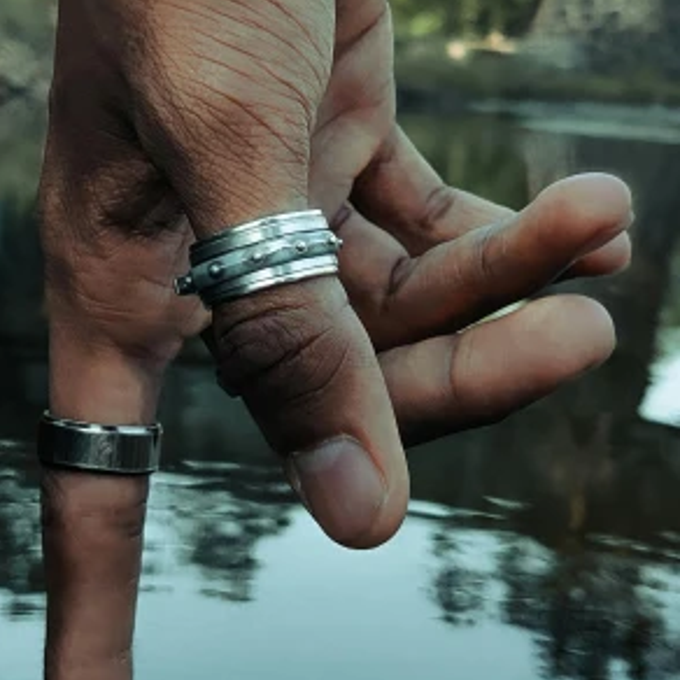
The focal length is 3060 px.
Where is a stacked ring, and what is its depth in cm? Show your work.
Location: (259, 257)
Edges: (175, 282), (334, 234)
Span in pixels = sqrt((334 - 175)^2 + (282 - 234)^2) = 166 px
Actual span ≈ 2.5 cm
Depth = focal length * actual span / span in pixels = 3060 * 2.5 / 166 = 46.1 cm
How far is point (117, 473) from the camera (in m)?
0.539
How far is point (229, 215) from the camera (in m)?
0.473
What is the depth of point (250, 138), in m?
0.473
